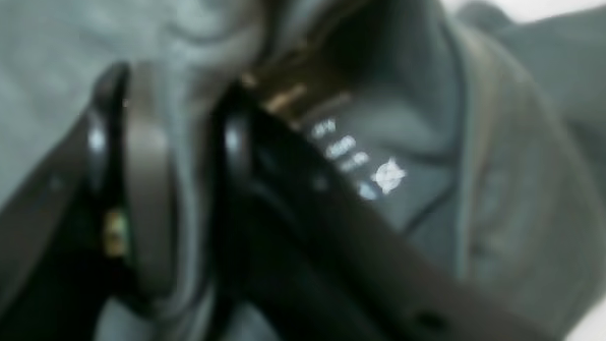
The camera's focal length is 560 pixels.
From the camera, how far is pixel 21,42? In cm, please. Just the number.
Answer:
16
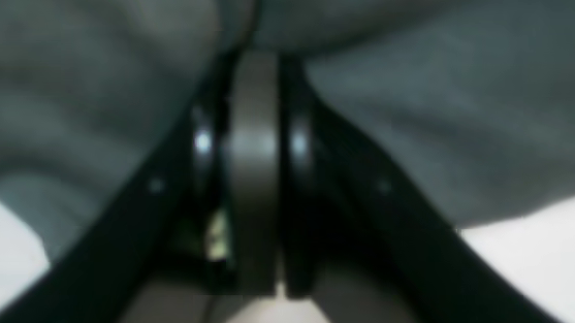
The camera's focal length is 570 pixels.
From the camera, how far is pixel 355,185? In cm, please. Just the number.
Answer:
8
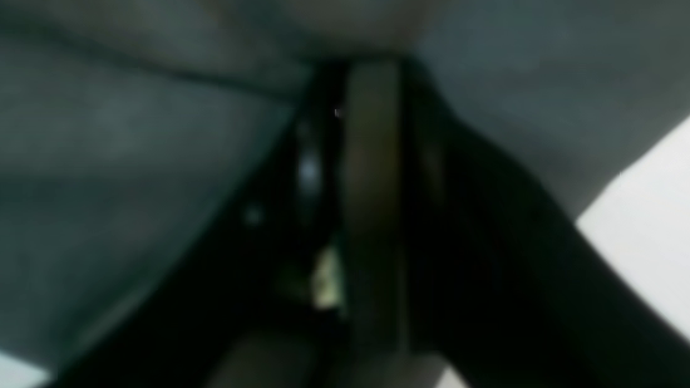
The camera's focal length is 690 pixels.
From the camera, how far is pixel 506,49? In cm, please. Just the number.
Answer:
12
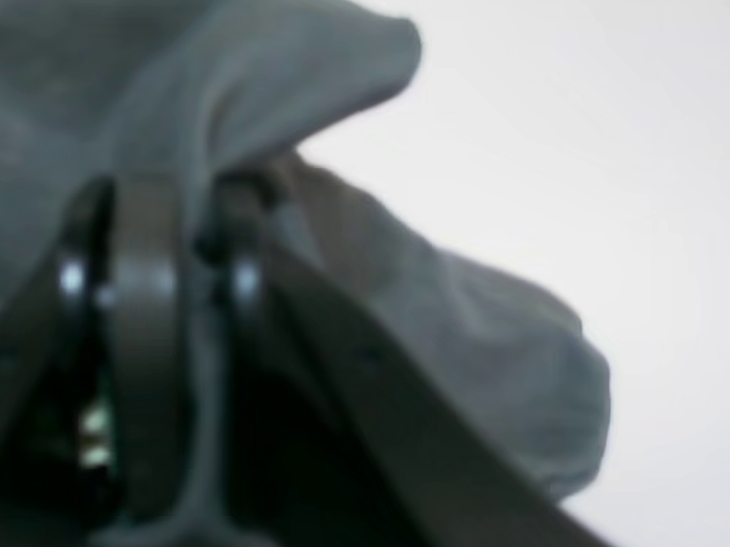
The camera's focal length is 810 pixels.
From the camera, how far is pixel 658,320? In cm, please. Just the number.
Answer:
32
